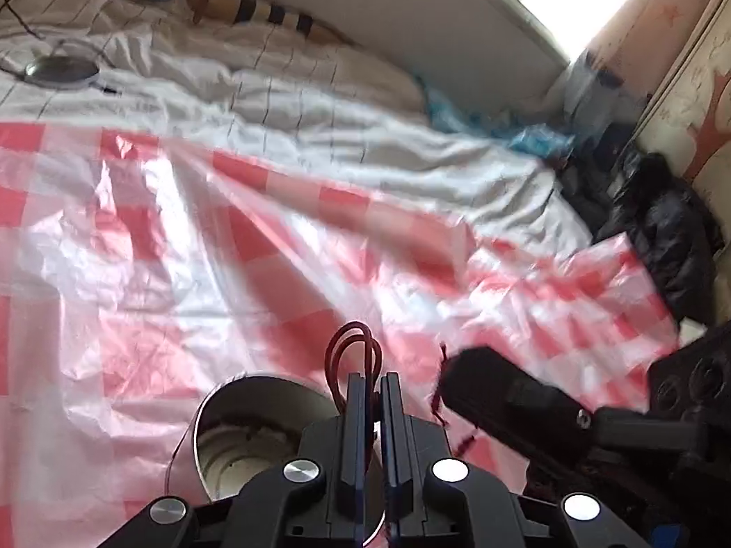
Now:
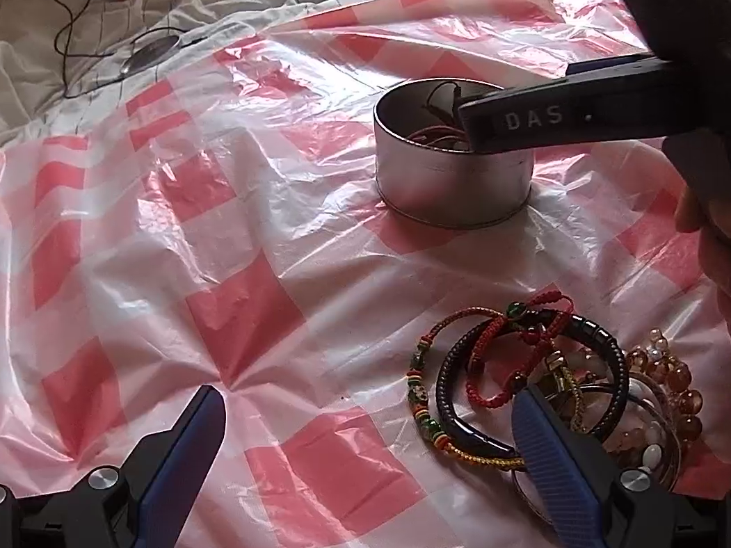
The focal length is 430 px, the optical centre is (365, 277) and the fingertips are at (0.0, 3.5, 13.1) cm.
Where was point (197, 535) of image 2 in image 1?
out of view
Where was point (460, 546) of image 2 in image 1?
out of view
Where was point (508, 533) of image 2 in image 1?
out of view
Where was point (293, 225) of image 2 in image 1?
[53, 497]
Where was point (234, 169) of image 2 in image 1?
[21, 350]
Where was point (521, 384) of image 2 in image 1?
out of view
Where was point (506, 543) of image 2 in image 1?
out of view
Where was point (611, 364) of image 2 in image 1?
out of view
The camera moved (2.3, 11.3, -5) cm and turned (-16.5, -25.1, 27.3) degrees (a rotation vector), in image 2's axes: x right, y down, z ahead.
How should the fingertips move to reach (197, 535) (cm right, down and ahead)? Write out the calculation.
In image 1: out of view, so can't triangulate
Depth ≈ 13.5 cm
Right of the camera ≈ -6.5 cm
Down from the camera ≈ 10.0 cm
Offset = (right, down, depth) − fingertips = (-6.5, 10.0, 13.5) − (0.0, 3.5, 13.1) = (-6.5, 6.5, 0.4) cm
Between the fingers? no
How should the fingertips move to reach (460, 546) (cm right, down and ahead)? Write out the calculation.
In image 1: out of view, so can't triangulate
Depth ≈ 12.5 cm
Right of the camera ≈ 3.3 cm
Down from the camera ≈ 9.3 cm
Offset = (right, down, depth) − fingertips = (3.3, 9.3, 12.5) − (0.0, 3.5, 13.1) = (3.3, 5.8, -0.6) cm
Between the fingers? no
